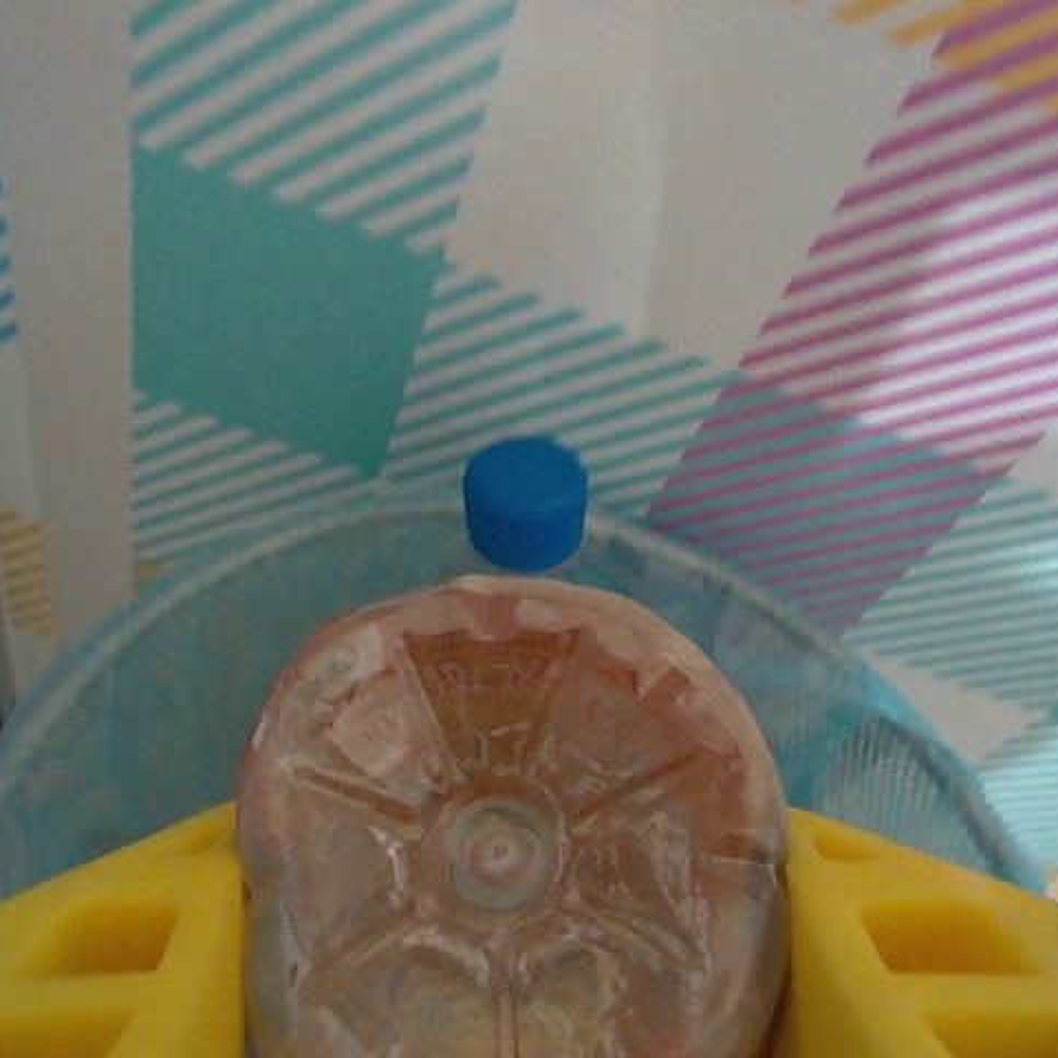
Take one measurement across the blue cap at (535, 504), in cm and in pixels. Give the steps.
True size: about 2.9 cm
Edge pixels: (466, 504), (587, 504)
Size in the image = 587 - 466 = 121 px
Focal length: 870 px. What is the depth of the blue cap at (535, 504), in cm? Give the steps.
Distance from the camera = focal length * true size / size in the image = 870 * 2.9 / 121 = 20.9 cm
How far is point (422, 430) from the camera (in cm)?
28.0
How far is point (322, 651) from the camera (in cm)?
8.1
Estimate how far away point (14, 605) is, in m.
0.390
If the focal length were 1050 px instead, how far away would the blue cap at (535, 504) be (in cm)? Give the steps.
Distance from the camera = focal length * true size / size in the image = 1050 * 2.9 / 121 = 25.2 cm
